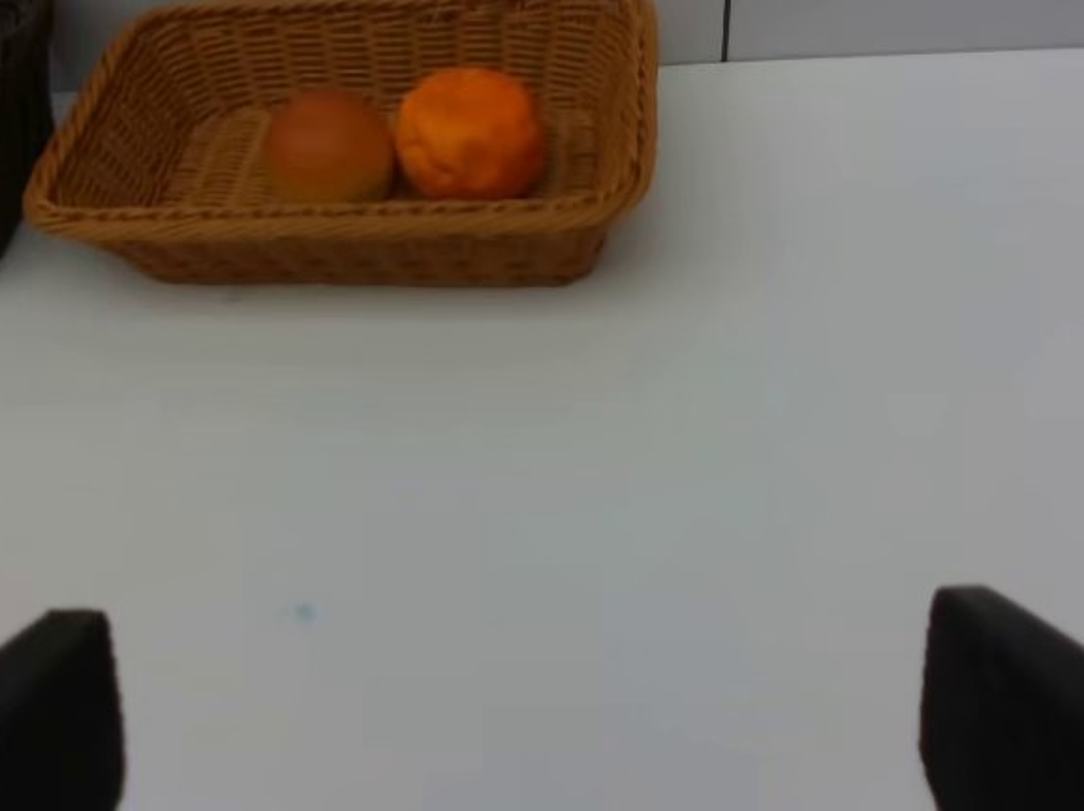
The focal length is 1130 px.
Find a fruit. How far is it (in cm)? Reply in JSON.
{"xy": [468, 134], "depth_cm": 53.7}
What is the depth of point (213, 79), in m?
0.667
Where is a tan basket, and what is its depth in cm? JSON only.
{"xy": [151, 173], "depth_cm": 62.1}
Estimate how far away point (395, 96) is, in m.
0.660
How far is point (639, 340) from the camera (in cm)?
52.2
